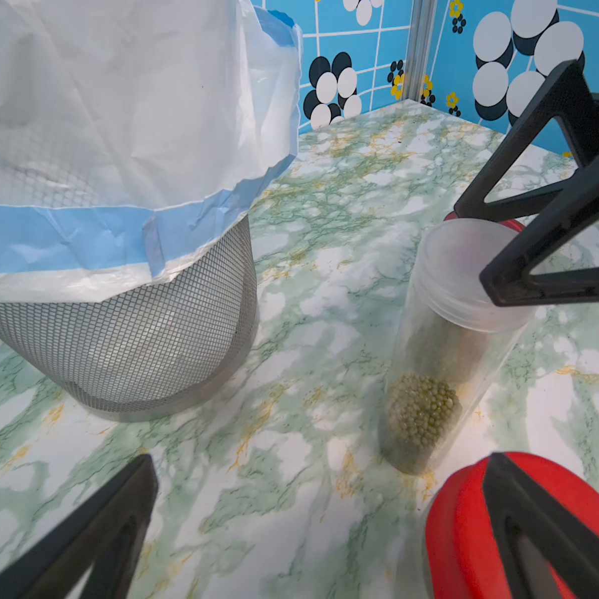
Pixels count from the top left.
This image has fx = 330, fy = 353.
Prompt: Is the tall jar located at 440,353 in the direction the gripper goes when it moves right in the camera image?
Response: Yes.

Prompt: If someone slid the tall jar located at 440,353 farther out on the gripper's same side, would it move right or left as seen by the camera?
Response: Right.

